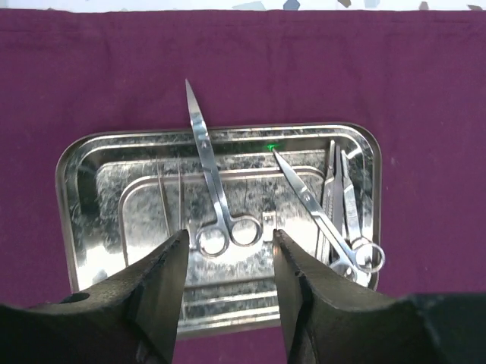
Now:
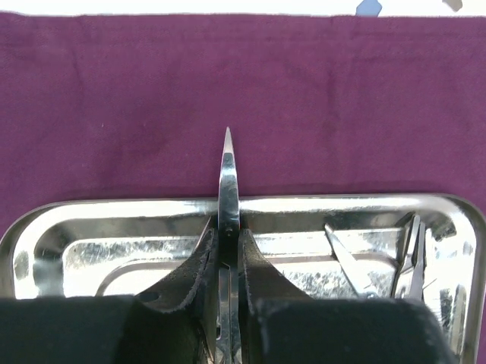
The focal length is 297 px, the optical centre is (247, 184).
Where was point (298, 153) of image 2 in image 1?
[251, 99]
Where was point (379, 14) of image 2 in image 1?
[298, 9]
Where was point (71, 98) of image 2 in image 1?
[103, 64]
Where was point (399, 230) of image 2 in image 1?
[322, 151]
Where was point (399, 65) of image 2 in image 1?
[313, 41]
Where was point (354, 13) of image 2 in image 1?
[281, 8]
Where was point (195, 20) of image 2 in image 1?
[181, 14]
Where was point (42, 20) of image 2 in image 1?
[84, 15]
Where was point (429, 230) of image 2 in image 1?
[343, 151]
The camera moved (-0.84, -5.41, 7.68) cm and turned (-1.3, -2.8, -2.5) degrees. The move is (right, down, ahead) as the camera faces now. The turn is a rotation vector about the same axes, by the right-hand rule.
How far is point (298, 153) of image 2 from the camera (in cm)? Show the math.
In image 1: (251, 99)
Lens distortion: small
With the camera's turn undone = (251, 99) rotated by (1.3, 2.8, 2.5) degrees = (269, 92)
Disparity in y = 92 − 153 = -61 px
Pixels from centre = 92 − 184 = -92 px
Depth = (focal length × move down − pixels from centre × move ahead) ÷ disparity = (297 × (-5.41) − (-92) × 7.68) ÷ (-61) = (-1606.77 − (-706.56)) ÷ (-61) = -900.21 ÷ (-61) = 14.8 cm
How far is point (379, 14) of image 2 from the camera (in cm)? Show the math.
In image 1: (298, 9)
Lens distortion: small
With the camera's turn undone = (298, 9) rotated by (1.3, 2.8, 2.5) degrees = (322, 1)
Disparity in x = 322 − 379 = -57 px
Pixels from centre = 322 − 247 = 75 px
Depth = (focal length × move right − pixels from centre × move ahead) ÷ disparity = (297 × (-0.84) − 75 × 7.68) ÷ (-57) = (-249.48 − 576) ÷ (-57) = -825.48 ÷ (-57) = 14.5 cm
